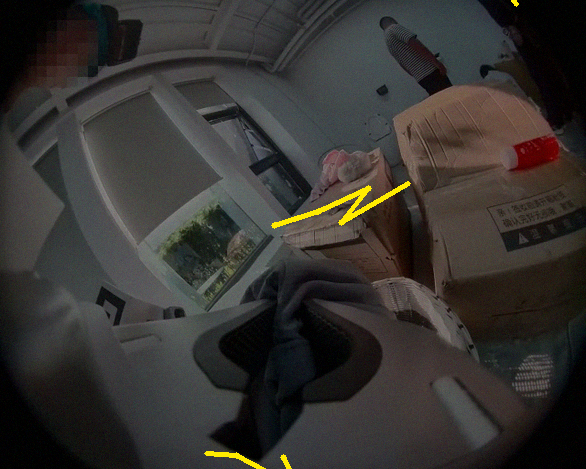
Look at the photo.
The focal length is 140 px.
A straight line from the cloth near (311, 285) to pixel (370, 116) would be 2.71 m long.
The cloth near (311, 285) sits 0.10 m from the camera.
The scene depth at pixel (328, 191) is 0.78 m.
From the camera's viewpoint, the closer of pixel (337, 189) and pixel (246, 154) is pixel (337, 189).
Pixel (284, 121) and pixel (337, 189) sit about 1.32 m from each other.
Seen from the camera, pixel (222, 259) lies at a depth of 1.12 m.
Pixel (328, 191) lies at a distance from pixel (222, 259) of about 0.99 m.
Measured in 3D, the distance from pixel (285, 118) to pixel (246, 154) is 0.65 m.
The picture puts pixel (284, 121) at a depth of 1.38 m.
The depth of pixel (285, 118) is 1.41 m.
